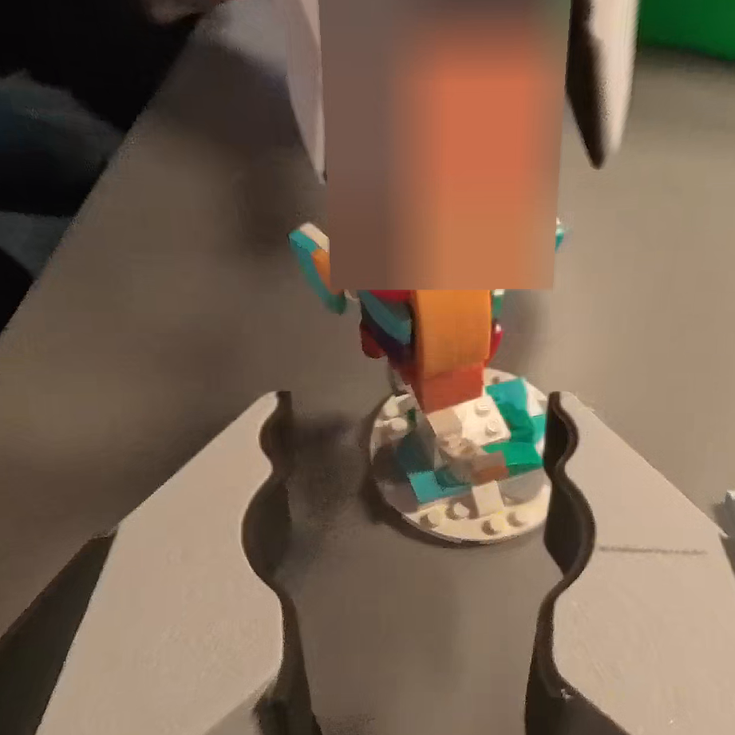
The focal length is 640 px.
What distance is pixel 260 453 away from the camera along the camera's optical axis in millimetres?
112

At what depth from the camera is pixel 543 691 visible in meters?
0.067

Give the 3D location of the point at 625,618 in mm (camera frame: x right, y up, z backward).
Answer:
(32, -31, -73)

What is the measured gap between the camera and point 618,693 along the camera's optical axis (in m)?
0.064

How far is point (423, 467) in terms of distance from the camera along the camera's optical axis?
18.7 cm

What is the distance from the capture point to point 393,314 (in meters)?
0.139

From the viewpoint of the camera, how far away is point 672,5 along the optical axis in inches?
12.97

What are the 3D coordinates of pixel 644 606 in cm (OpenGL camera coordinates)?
(3.5, -3.0, -7.5)

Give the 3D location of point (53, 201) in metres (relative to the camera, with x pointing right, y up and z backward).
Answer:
(-0.200, 0.102, -0.456)

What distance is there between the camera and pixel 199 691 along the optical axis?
68 mm

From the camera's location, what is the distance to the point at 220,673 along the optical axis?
7.0 cm

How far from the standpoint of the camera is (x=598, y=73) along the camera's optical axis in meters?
0.158
